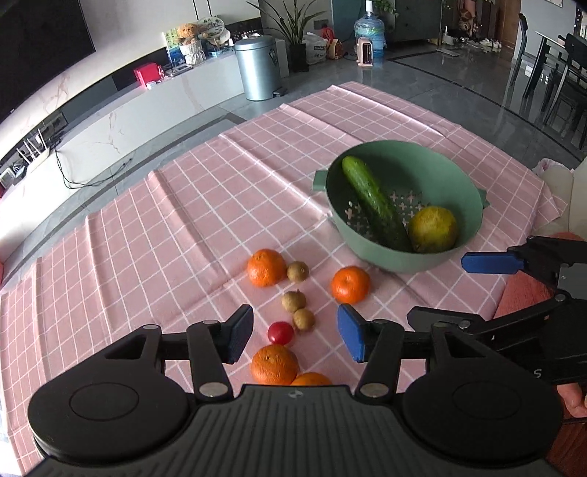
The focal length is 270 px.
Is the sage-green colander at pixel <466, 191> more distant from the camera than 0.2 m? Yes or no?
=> yes
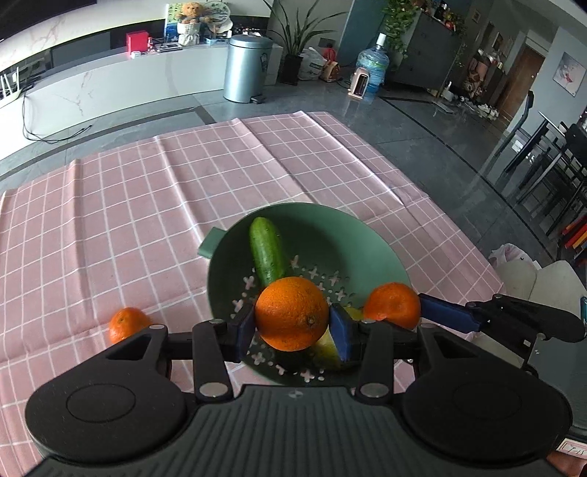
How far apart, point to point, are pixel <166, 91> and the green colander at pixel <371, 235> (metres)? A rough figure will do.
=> 1.59 m
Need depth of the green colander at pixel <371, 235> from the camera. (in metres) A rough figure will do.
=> 0.30 m
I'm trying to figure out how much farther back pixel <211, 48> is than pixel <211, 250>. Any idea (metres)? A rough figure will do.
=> 1.03 m
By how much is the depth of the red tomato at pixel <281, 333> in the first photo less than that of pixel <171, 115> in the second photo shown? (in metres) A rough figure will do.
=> 0.97 m
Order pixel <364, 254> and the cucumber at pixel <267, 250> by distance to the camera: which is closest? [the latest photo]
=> the cucumber at pixel <267, 250>
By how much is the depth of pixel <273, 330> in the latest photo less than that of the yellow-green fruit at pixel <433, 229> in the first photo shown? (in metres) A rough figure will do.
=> 0.15 m
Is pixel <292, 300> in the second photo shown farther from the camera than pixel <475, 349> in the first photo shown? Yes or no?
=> yes
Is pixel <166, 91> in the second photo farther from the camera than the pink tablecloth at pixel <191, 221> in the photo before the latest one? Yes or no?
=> yes
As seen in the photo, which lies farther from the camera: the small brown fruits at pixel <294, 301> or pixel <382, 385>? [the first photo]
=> the small brown fruits at pixel <294, 301>
